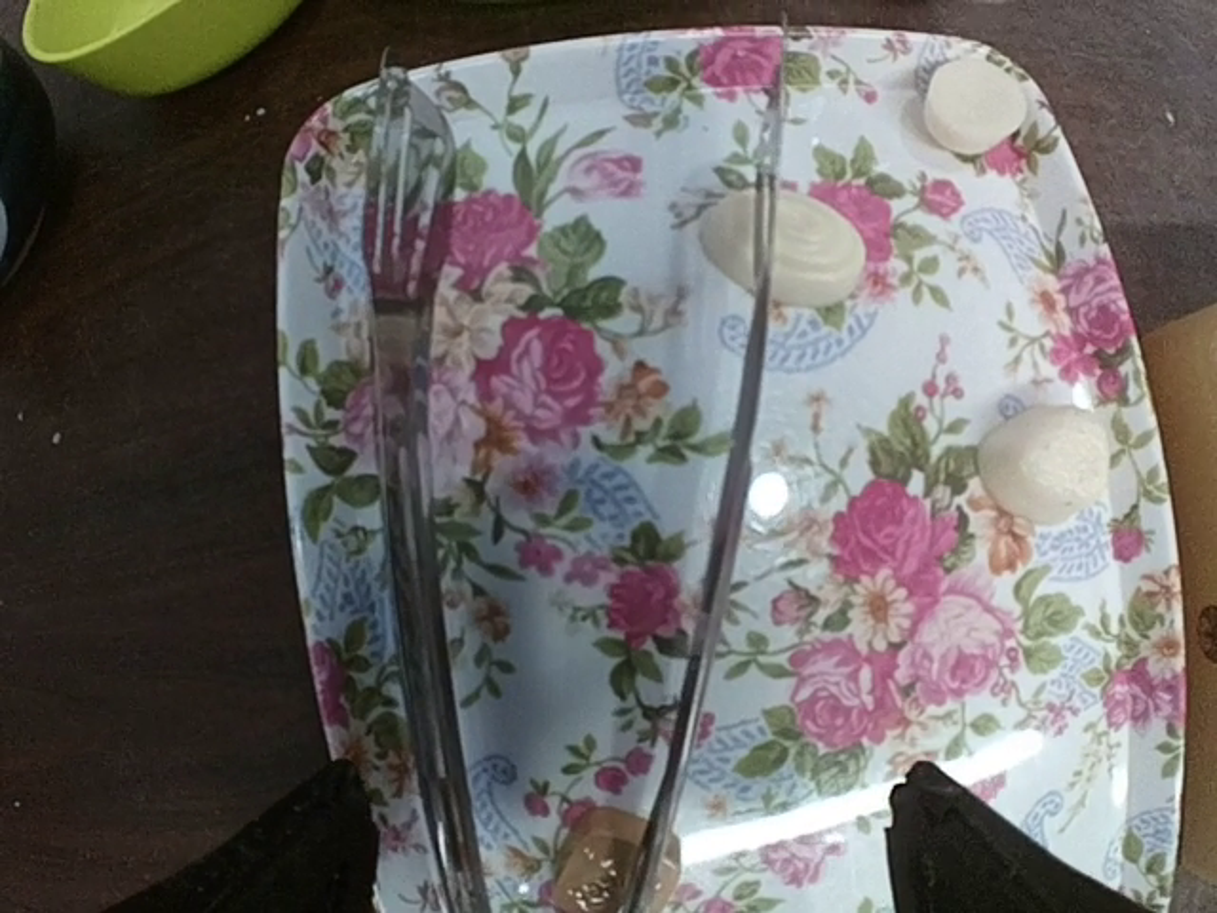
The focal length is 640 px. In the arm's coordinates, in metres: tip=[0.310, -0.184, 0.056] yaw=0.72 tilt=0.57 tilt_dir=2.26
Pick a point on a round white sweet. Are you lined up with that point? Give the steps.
Round white sweet: pixel (1046, 457)
Going straight down, the gripper lands at: (625, 741)
Gap right in the image: about 0.097 m
Gap up in the image: about 0.062 m
Image right, in the arm's axes = (cos(yaw), sin(yaw)) = (cos(0.72), sin(0.72)) = (0.752, 0.659)
Image up, in the arm's axes = (-sin(yaw), cos(yaw)) = (-0.659, 0.752)
Move = gap right * image right + gap up * image up = 0.097 * (0.752, 0.659) + 0.062 * (-0.659, 0.752) = (0.032, 0.111) m
Goal = tip + move = (0.310, -0.184) + (0.032, 0.111) = (0.342, -0.073) m
Distance to move = sqrt(0.032^2 + 0.111^2) = 0.116 m
Lined up (within 0.02 m)? 0.116 >= 0.02, so no
